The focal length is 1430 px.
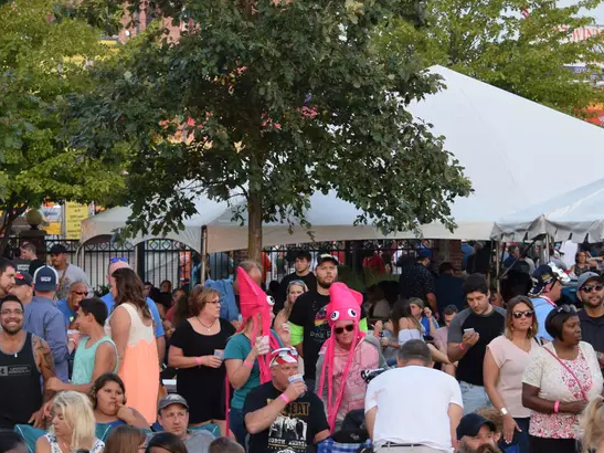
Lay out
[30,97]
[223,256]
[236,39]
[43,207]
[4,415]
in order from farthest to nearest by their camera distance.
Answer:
1. [43,207]
2. [30,97]
3. [223,256]
4. [236,39]
5. [4,415]

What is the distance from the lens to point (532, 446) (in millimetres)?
10015

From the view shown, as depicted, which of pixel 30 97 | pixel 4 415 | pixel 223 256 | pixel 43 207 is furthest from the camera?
pixel 43 207

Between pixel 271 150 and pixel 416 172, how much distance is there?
2202mm

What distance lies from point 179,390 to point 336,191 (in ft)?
35.8

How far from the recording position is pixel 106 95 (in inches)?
826

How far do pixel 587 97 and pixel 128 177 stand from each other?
20.5 meters

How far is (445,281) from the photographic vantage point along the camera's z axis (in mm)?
16789

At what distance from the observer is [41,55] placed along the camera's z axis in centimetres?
4113

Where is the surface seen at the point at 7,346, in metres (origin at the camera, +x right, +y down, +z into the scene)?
(-2.05, 0.83, 10.04)

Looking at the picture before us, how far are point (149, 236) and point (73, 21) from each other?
17.2 meters

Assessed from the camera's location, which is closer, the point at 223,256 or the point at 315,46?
the point at 315,46

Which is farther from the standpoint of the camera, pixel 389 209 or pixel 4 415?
pixel 389 209

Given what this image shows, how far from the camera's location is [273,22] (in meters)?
20.1

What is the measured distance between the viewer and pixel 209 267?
84.5 ft

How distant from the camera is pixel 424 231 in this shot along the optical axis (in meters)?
22.1

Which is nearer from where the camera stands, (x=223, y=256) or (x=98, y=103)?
(x=98, y=103)

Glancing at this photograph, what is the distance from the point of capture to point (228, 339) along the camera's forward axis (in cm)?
1092

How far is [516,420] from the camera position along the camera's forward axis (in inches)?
422

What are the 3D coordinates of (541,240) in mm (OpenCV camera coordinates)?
(4590, 267, 27222)

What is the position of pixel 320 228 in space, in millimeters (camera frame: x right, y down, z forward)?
(294, 25, 22316)

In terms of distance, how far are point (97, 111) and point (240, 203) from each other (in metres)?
2.75

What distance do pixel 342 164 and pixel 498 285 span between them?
318cm
